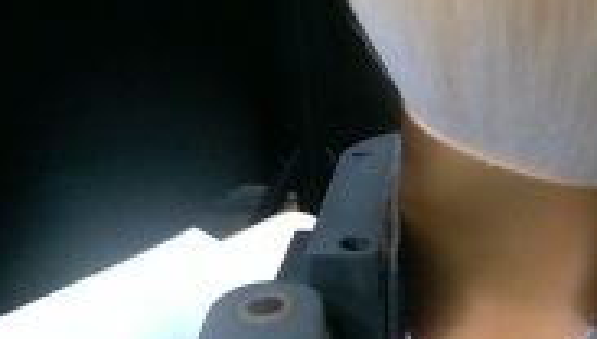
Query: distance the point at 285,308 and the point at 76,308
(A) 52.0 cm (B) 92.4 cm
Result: A
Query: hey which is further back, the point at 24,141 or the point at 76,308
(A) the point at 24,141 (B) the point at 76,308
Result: A
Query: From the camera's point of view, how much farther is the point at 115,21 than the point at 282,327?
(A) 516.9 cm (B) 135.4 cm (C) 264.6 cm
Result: B
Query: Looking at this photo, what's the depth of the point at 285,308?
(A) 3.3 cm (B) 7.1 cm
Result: B
